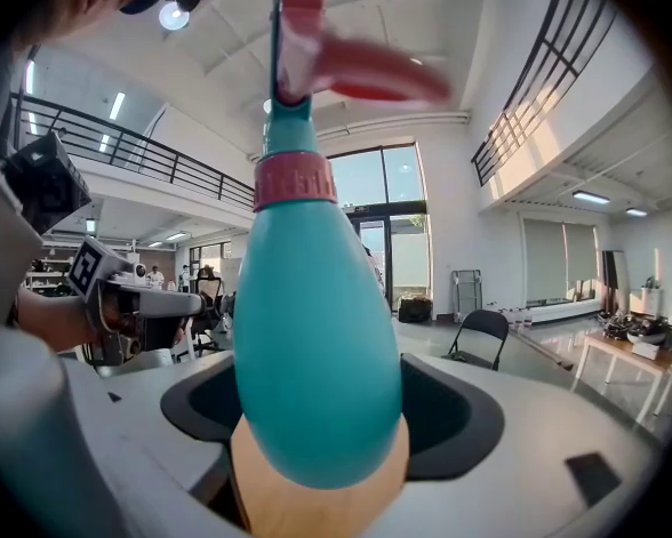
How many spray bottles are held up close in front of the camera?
There is one spray bottle.
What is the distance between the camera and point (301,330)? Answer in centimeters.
about 8 cm
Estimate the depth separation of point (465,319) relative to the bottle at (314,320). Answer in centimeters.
about 116 cm
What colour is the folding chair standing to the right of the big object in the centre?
Black
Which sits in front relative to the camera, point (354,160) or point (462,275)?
point (462,275)
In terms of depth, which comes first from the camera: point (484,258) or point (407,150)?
point (484,258)
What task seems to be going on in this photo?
Handling a spray bottle with a gripper
